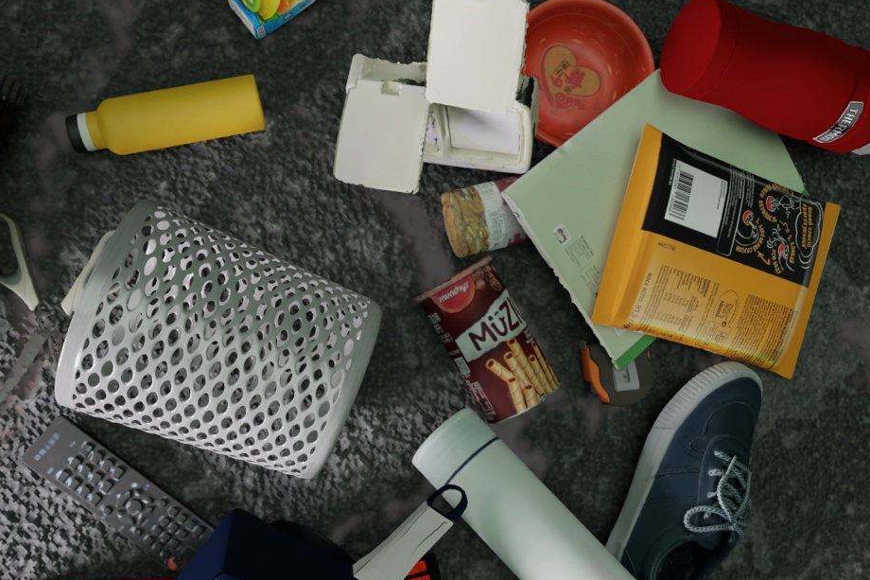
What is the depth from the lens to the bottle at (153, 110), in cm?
67.6
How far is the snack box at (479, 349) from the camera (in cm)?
70.6
